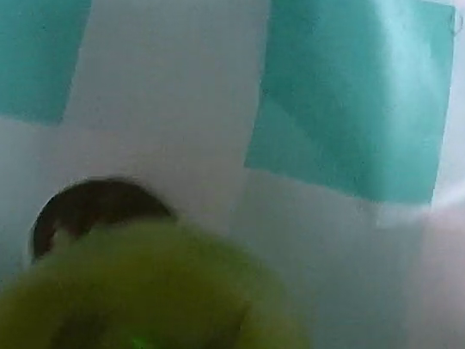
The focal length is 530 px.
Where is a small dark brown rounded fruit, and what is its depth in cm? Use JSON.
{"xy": [96, 206], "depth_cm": 13.7}
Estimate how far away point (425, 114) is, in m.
0.125
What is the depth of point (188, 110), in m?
0.149
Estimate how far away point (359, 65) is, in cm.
12.7
